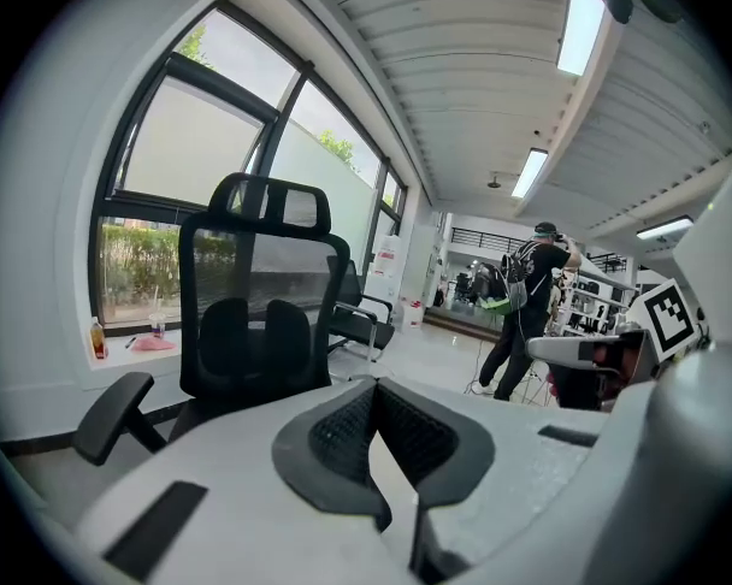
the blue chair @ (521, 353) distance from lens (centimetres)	No blue chair in view.
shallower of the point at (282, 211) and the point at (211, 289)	point at (211, 289)
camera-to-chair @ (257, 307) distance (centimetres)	49.1
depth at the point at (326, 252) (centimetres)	58.4
